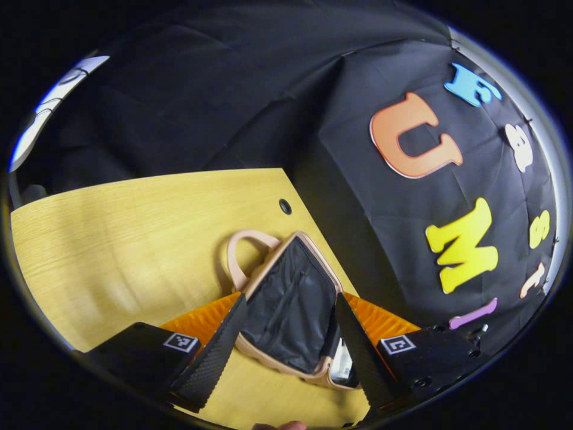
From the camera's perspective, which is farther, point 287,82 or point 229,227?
point 287,82

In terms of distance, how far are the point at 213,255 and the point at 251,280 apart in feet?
0.25

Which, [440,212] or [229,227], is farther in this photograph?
[440,212]

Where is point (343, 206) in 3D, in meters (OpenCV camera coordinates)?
(0.175, -0.028, 0.562)

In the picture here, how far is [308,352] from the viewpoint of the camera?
0.761 ft

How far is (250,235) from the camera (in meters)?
0.30

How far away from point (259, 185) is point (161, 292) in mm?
352

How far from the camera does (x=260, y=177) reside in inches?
18.82

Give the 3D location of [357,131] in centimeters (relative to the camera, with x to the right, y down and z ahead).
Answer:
(21.0, -28.6, 48.8)

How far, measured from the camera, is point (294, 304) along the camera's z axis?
0.28 m

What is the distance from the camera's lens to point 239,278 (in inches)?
9.07

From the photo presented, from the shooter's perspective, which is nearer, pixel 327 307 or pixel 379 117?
pixel 327 307

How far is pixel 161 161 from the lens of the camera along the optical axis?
0.55 metres

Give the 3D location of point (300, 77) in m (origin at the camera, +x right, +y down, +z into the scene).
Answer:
(0.035, -0.491, 0.445)

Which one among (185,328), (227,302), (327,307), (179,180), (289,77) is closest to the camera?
(185,328)

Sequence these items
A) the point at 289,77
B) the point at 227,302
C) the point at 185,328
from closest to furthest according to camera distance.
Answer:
the point at 185,328
the point at 227,302
the point at 289,77

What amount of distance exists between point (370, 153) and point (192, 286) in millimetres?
561

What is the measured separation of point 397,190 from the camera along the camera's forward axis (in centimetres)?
48.6

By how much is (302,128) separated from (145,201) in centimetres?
51.0

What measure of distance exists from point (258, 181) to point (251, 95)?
1.045ft

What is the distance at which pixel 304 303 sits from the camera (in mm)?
300

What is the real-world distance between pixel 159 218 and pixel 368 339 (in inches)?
10.30

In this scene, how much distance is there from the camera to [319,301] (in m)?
0.33
